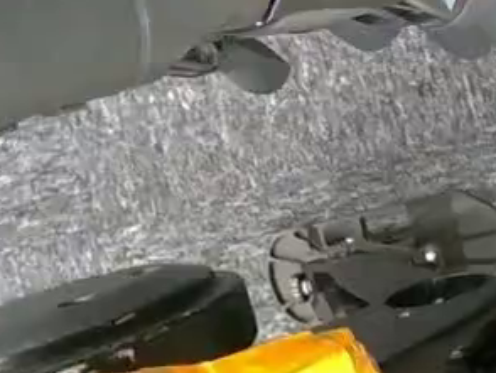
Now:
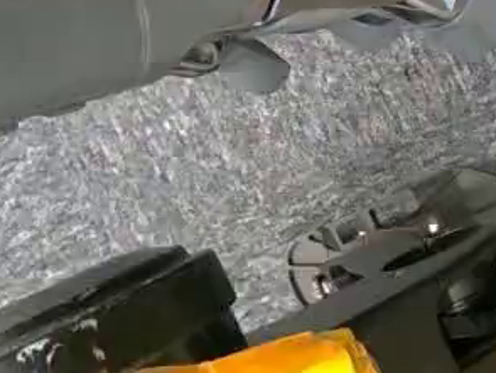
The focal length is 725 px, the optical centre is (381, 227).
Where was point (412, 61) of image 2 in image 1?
[428, 78]
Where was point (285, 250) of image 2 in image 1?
[269, 241]
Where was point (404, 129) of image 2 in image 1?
[408, 143]
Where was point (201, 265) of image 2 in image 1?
[233, 300]
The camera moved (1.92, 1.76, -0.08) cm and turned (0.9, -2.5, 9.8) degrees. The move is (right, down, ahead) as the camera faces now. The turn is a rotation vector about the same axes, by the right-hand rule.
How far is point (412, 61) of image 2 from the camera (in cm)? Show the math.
Match in image 1: (428, 78)
Lens distortion: small
Without the rotation = (428, 78) rotated by (-0.9, 2.5, -9.8) degrees = (434, 81)
Disparity in x = 434 - 412 = 22 px
Pixels from centre = 434 - 381 = 53 px
Depth = (focal length × move right - pixels from centre × move ahead) / disparity = (725 × 1.92 - 53 × (-0.08)) / 22 = (1392 - (-4.24)) / 22 = 1396.24 / 22 = 63.5 cm
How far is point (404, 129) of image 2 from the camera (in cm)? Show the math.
Match in image 1: (408, 143)
Lens distortion: small
Without the rotation = (408, 143) rotated by (-0.9, 2.5, -9.8) degrees = (426, 148)
Disparity in x = 426 - 404 = 22 px
Pixels from centre = 426 - 381 = 45 px
Depth = (focal length × move right - pixels from centre × move ahead) / disparity = (725 × 1.92 - 45 × (-0.08)) / 22 = (1392 - (-3.6)) / 22 = 1395.6 / 22 = 63.4 cm
